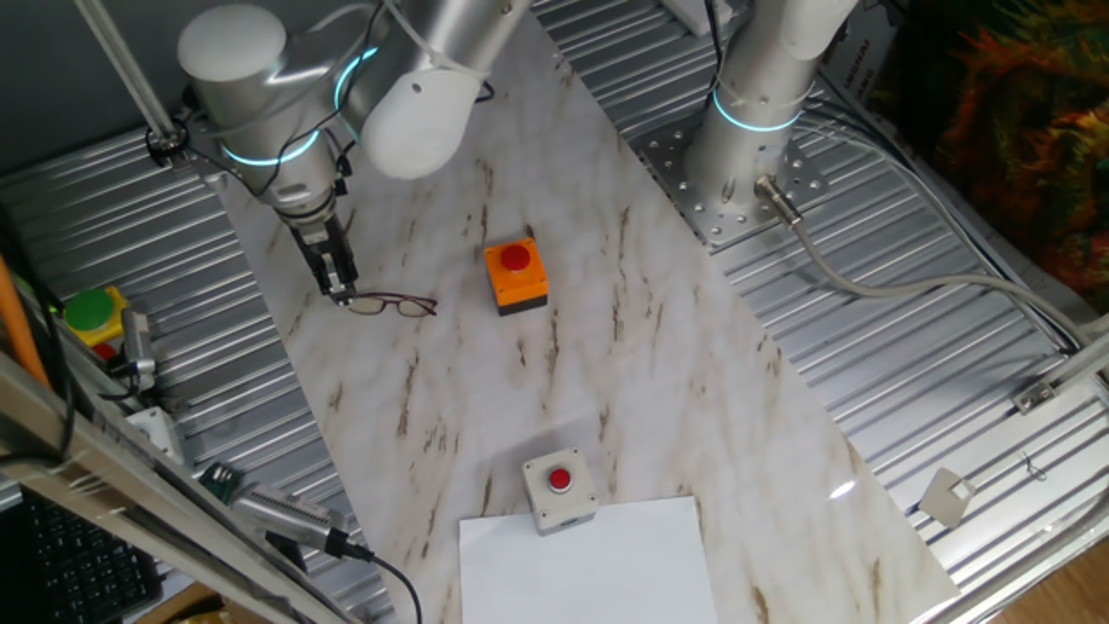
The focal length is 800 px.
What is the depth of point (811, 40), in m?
0.949
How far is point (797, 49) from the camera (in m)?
0.956
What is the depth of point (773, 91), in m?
1.021
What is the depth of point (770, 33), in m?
0.951
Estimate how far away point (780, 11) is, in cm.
90.7
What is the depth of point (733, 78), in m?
1.039
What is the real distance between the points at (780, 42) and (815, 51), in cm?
5.6
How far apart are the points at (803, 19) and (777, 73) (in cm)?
9.9
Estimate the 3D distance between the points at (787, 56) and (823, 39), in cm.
4.7
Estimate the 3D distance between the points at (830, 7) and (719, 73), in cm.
19.1
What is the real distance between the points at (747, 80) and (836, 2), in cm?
14.8
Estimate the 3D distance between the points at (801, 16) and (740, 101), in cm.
17.0
